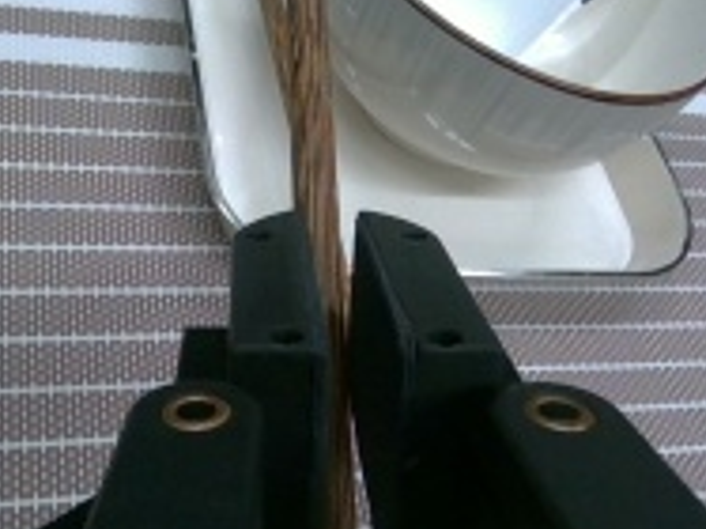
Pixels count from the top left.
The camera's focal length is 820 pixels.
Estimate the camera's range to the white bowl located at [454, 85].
The distance between the camera and the white bowl located at [454, 85] comes out to 196 mm.
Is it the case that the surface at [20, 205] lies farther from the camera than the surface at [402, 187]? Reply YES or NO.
NO
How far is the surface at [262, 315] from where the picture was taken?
In camera coordinates, the surface at [262, 315] has a depth of 84 mm.
